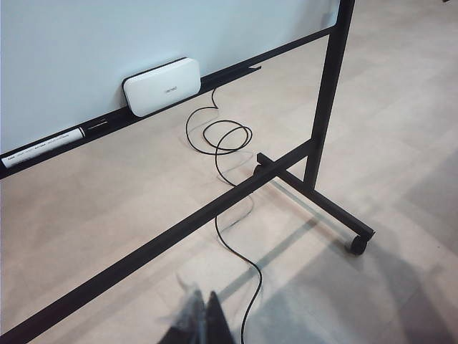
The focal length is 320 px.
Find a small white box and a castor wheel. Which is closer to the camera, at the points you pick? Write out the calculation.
Small white box: at (152, 89), depth ≈ 49.9 cm
Castor wheel: at (358, 245), depth ≈ 106.4 cm
Depths: 49.9 < 106.4
Answer: small white box
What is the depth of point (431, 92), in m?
1.818
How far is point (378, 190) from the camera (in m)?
1.294
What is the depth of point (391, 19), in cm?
264.4
